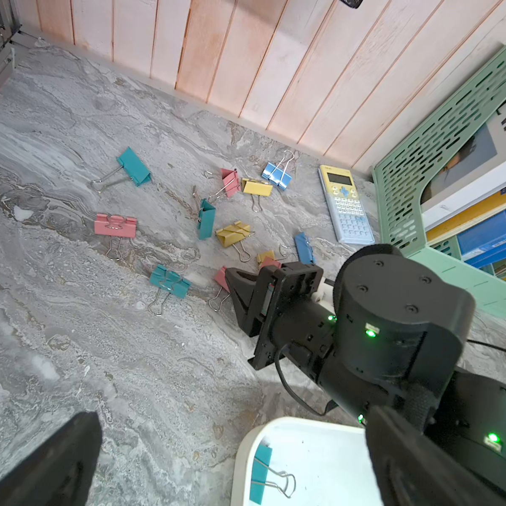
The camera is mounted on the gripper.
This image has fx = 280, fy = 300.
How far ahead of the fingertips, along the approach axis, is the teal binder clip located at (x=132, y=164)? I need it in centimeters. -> about 37.2 centimeters
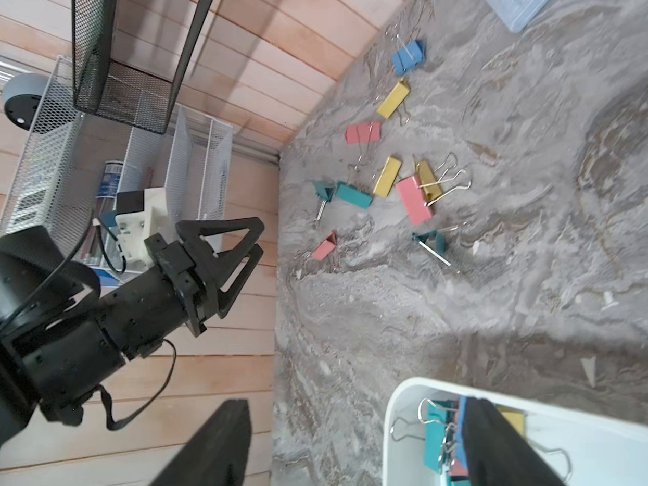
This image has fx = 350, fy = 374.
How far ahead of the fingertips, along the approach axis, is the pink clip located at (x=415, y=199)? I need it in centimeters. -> about 31.5 centimeters
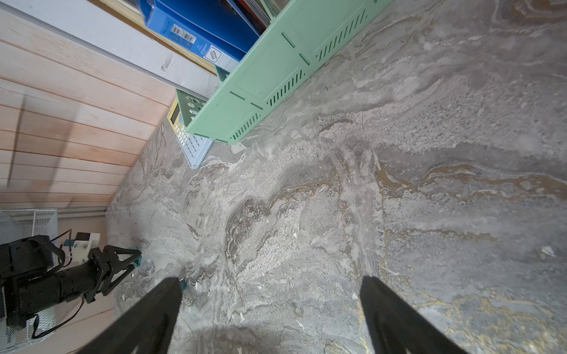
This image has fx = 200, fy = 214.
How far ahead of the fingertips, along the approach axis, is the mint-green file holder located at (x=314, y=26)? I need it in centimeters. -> about 17.4 centimeters
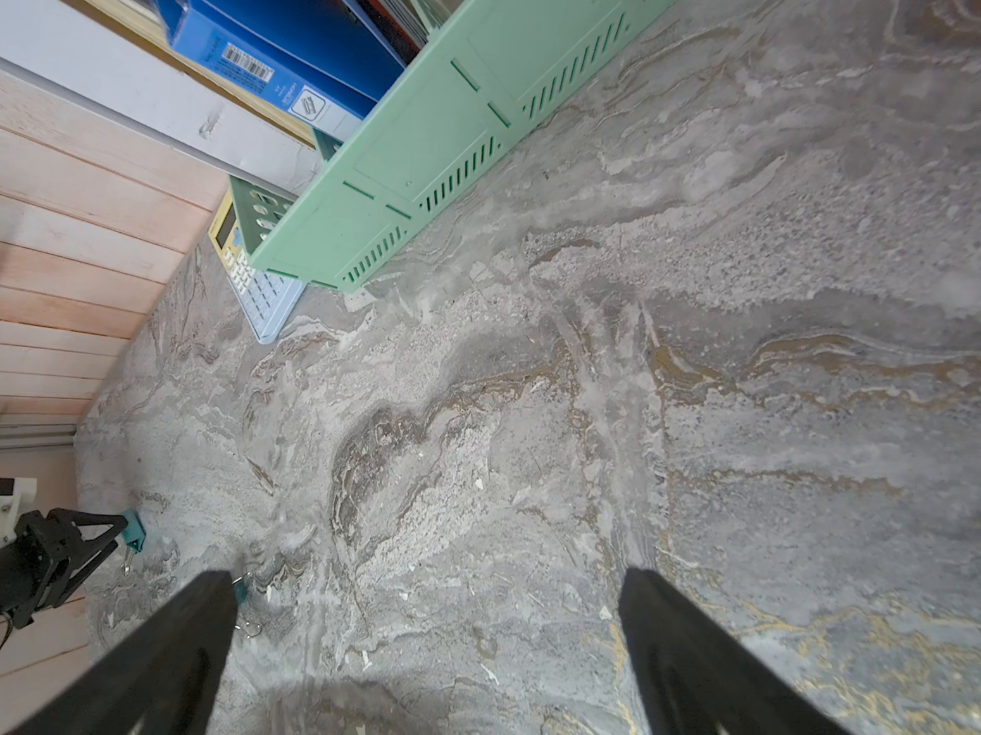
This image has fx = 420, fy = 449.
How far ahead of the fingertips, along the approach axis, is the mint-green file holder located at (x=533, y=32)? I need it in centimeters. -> about 17.7 centimeters
